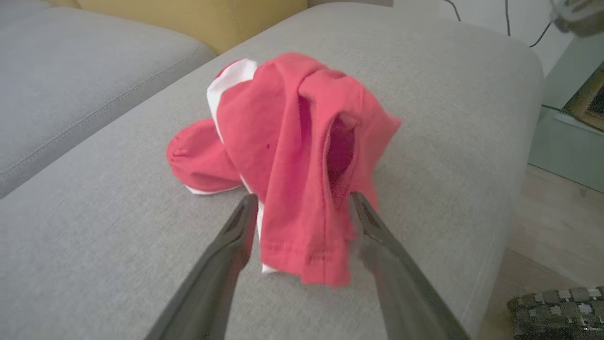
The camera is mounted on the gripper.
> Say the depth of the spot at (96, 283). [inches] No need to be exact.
7 in or so.
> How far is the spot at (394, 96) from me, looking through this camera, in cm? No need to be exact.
That's 29 cm.
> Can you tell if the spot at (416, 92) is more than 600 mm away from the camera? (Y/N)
N
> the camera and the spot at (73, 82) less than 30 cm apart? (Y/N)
N
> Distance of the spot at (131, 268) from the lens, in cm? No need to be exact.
Close to 19 cm.
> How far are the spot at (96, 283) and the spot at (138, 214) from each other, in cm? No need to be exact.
They're about 6 cm apart.
